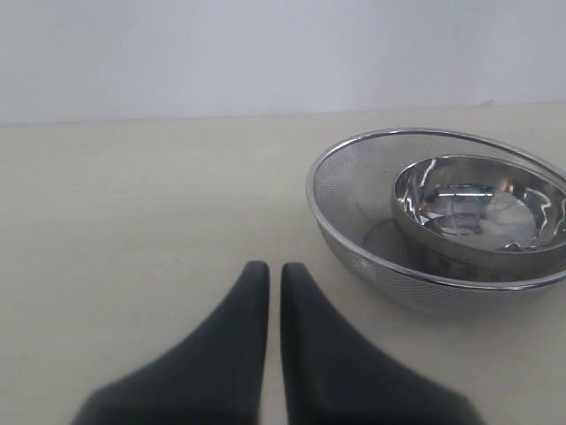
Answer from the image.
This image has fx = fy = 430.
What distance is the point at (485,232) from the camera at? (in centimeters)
Looks like 37.6 centimeters.
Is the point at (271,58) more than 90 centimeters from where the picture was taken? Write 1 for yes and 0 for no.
0
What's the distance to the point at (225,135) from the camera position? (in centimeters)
64.8 centimeters, roughly.
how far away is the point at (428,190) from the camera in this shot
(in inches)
The depth is 15.6 inches.
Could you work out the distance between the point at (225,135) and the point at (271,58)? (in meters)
Around 0.133 meters.
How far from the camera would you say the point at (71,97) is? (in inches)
It's about 27.0 inches away.
